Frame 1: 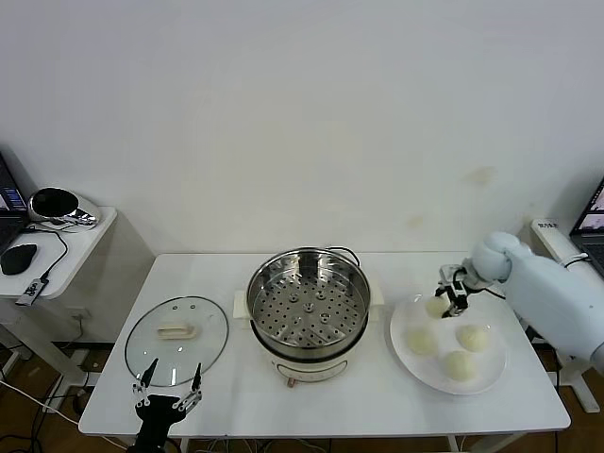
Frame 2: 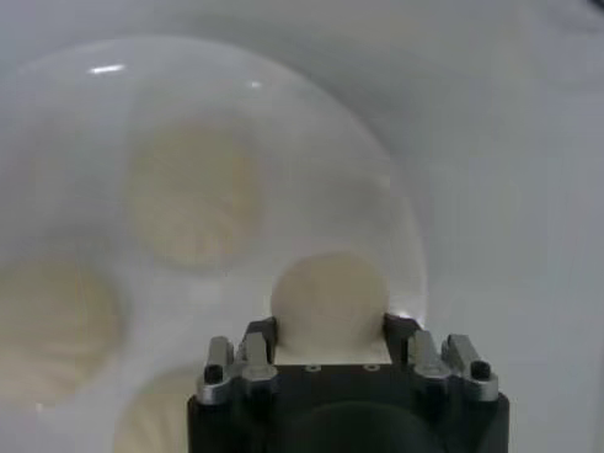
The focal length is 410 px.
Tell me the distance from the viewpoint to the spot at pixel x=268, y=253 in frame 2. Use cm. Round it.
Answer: 27
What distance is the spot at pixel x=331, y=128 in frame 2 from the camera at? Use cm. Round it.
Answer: 26
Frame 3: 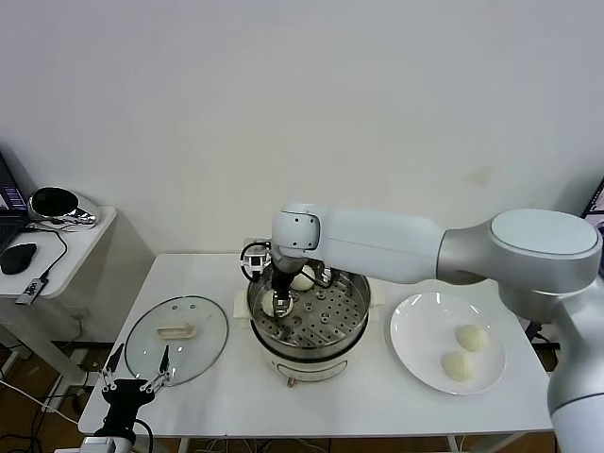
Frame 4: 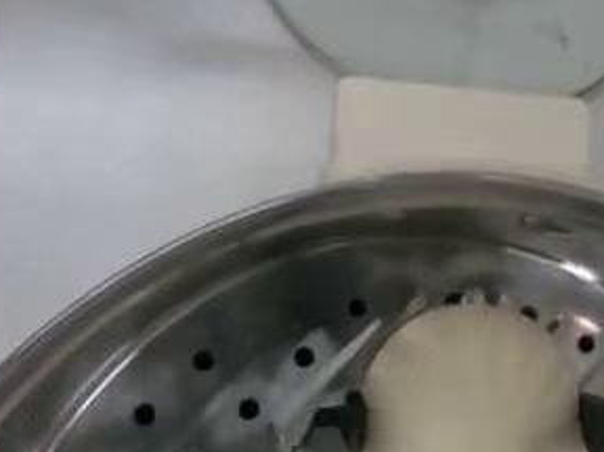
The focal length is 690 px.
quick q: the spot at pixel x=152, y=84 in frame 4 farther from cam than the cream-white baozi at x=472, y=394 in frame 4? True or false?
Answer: true
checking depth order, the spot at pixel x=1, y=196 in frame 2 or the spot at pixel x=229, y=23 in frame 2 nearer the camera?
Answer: spot at pixel x=1, y=196 in frame 2
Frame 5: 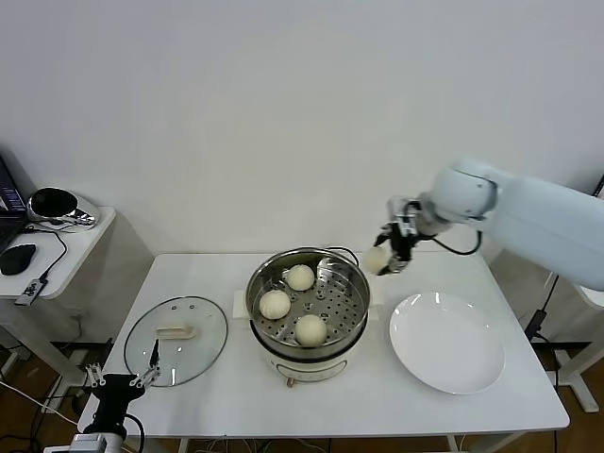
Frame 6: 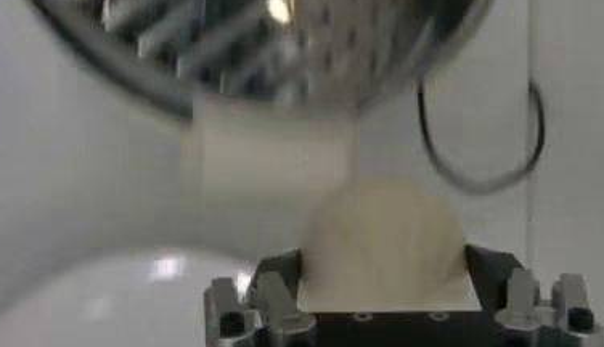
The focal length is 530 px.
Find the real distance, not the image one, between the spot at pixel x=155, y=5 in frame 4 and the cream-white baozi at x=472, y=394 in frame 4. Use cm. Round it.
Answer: 31
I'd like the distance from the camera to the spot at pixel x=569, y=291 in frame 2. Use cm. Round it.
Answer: 34
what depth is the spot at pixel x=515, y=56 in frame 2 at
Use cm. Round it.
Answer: 32
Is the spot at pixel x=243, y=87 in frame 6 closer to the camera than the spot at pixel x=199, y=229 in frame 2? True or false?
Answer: false
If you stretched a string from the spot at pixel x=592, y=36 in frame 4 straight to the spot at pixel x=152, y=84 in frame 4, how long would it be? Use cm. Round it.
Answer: 26
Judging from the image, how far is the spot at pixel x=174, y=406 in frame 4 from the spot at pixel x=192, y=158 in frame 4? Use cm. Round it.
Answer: 20
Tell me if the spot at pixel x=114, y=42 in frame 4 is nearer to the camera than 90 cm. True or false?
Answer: true
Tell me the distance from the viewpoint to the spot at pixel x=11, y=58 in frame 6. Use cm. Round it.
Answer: 43
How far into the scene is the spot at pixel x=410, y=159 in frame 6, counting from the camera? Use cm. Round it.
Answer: 52
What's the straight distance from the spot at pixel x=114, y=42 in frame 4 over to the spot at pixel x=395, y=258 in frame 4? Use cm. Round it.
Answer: 25
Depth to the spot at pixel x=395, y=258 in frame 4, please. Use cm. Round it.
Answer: 25
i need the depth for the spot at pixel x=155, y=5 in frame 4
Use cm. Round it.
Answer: 43
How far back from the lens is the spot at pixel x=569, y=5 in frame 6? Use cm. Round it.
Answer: 56
